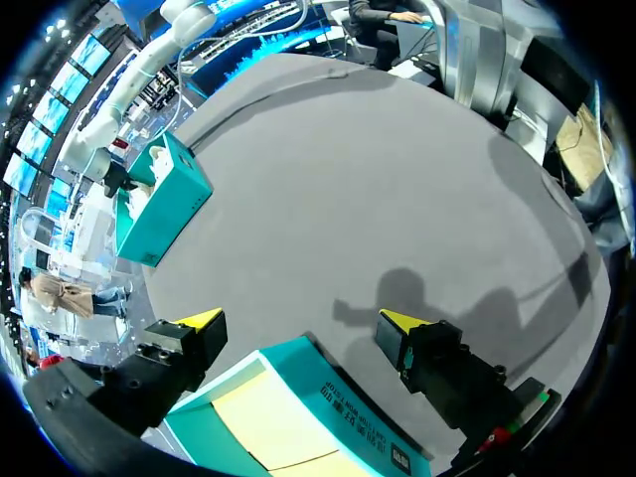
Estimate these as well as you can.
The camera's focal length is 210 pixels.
Question: Taking the point at <455, 279> as the closer one, how much farther is the point at <416, 163>?
a: 1.7 centimeters
b: 4.7 centimeters
c: 2.8 centimeters
d: 7.7 centimeters
Answer: d: 7.7 centimeters

Question: Tell me if the point at <177, 140> is farther away than the point at <432, 283>.
a: Yes
b: No
Answer: a: Yes

Question: Compute the norm of the vector from the point at <411, 137> to the point at <432, 283>.
a: 17.7 centimeters
b: 28.9 centimeters
c: 47.2 centimeters
Answer: b: 28.9 centimeters

Question: Determine whether the point at <196, 264> is located at a distance greater than 100 centimeters from the camera.
a: No
b: Yes
Answer: a: No

Question: What's the distance to the point at <411, 137> from the camera position?
a: 25.1 centimeters
b: 36.2 centimeters
Answer: b: 36.2 centimeters

Question: The point at <475, 186>: more than 10 centimeters from the lens or not?
a: Yes
b: No
Answer: a: Yes

Question: Checking: how far is the point at <455, 279> from the point at <416, 163>?
a: 22.1 centimeters
b: 42.3 centimeters
Answer: a: 22.1 centimeters

